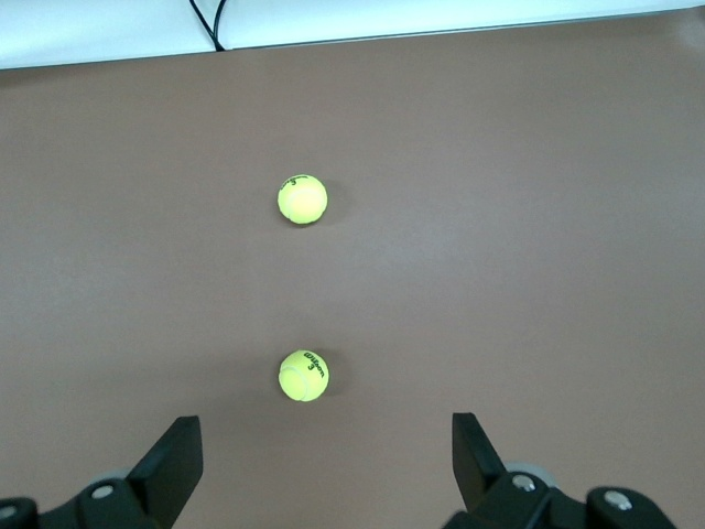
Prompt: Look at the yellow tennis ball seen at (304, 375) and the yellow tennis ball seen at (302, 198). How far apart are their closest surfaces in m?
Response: 0.172

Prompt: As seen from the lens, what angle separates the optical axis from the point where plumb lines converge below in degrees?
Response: 2

